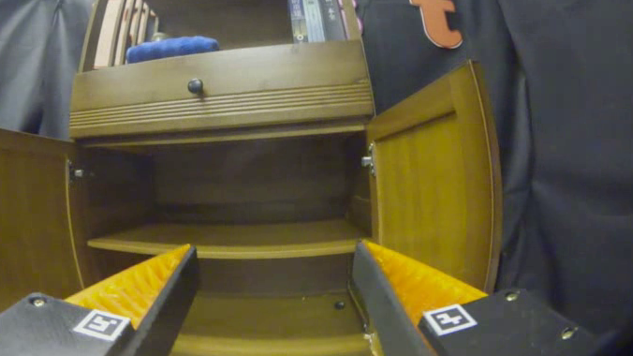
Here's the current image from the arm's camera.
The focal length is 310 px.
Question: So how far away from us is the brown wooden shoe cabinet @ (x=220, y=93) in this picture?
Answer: The camera is 0.444 metres from the brown wooden shoe cabinet @ (x=220, y=93).

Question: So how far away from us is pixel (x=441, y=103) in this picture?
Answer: The camera is 0.251 metres from pixel (x=441, y=103).

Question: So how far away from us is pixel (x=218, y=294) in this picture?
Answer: The camera is 0.885 metres from pixel (x=218, y=294).

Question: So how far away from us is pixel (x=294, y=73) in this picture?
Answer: The camera is 0.458 metres from pixel (x=294, y=73).

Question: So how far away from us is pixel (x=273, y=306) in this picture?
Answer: The camera is 0.814 metres from pixel (x=273, y=306).

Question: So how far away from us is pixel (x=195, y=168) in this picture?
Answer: The camera is 0.818 metres from pixel (x=195, y=168).

